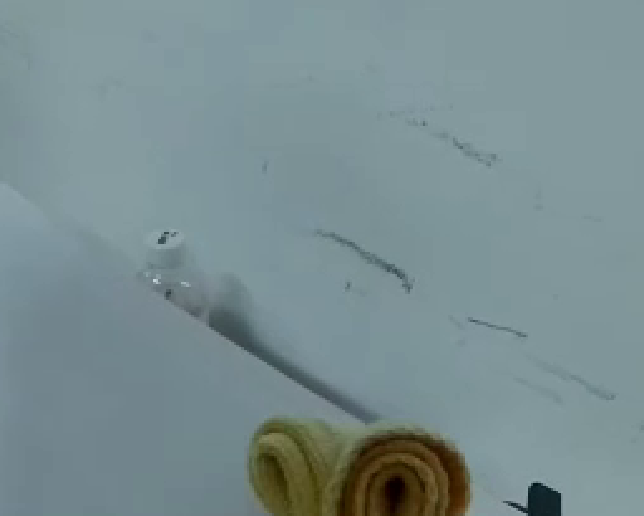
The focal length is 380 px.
Q1. For this image, is the spot at (637, 449) less than 100 mm away from the camera? (yes/no)
A1. No.

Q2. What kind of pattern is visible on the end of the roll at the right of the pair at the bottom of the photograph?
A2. A spiral of coiled layers

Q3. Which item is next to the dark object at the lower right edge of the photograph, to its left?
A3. The orange-yellow roll of fabric is to the left of the dark object.

Q4. In this image, which is closer: the spot at (481, 353) or the folded yellow cloth at (360, 514)?
A4. The folded yellow cloth at (360, 514).

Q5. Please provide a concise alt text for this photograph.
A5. Rolled yellowish fabric and a clear, white-capped container are seen against a pale, scuffed surface.

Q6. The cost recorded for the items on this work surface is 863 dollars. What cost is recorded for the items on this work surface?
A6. The recorded cost is 863 dollars.

Q7. The spot at (36, 147): less than 300 mm from camera? (yes/no)
A7. No.

